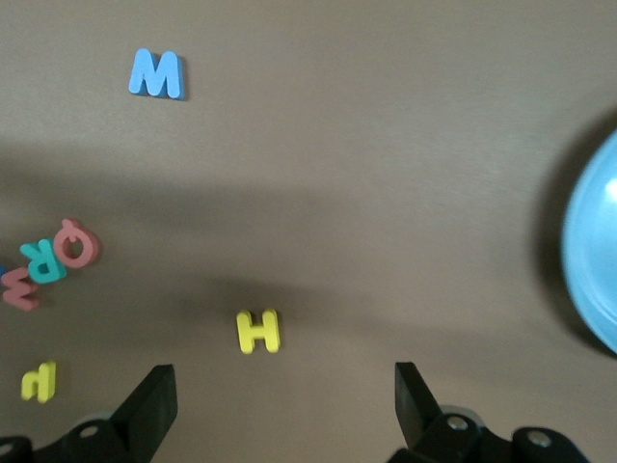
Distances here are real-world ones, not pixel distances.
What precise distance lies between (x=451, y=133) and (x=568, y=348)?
178 millimetres

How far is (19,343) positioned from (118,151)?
0.185m

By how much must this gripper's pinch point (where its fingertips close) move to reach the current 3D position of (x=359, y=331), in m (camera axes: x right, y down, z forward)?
(0.048, 0.015, 0.119)

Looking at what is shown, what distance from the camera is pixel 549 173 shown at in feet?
0.844

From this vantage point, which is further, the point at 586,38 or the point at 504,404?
the point at 504,404

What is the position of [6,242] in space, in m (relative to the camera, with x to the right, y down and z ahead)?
(-0.247, 0.008, 0.300)

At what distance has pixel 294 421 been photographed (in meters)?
0.296

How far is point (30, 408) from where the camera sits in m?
0.317

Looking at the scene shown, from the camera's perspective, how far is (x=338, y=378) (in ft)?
0.947

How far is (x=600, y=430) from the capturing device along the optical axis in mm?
275

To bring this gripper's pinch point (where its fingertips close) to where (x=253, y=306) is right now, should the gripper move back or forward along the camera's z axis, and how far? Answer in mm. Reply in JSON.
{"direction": "forward", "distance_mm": 125}

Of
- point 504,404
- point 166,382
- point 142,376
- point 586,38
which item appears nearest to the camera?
point 166,382

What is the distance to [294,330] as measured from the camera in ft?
0.944

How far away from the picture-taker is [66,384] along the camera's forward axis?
1.020 ft

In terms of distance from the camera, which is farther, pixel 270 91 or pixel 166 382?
pixel 270 91

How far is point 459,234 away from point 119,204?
0.845 feet

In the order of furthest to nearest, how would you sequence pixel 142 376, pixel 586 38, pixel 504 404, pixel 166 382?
pixel 142 376 > pixel 504 404 > pixel 586 38 > pixel 166 382

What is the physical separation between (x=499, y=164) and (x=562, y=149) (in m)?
0.042

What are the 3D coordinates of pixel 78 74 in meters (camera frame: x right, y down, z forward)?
(-0.175, -0.119, 0.278)

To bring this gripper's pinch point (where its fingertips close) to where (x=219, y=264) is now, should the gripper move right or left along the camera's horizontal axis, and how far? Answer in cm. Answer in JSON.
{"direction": "left", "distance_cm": 5.9}

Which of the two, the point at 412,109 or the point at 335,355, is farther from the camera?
the point at 335,355

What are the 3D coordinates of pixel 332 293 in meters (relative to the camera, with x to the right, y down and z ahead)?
(0.016, 0.046, 0.282)

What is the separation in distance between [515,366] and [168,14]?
1.186 feet

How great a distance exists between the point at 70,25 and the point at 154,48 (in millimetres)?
66

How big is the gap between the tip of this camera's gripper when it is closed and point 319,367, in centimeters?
13.4

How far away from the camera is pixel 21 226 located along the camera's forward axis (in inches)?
11.71

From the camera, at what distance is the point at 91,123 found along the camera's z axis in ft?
0.925
